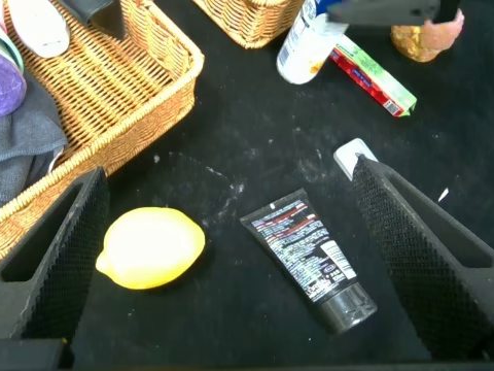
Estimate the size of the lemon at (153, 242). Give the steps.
True span ≈ 7.2 cm
Edges: (122, 286), (176, 210)
Span in pixels = sqrt((176 - 122)^2 + (286 - 210)^2) = 93 px
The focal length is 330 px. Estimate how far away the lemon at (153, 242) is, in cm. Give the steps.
Distance = focal length * true span / span in pixels = 330 * 7.2 / 93 = 25.5 cm
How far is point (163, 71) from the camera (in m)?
0.37
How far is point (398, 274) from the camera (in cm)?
9.6
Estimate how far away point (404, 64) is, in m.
0.43
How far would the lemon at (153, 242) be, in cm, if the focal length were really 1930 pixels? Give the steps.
Distance = focal length * true span / span in pixels = 1930 * 7.2 / 93 = 149.4 cm
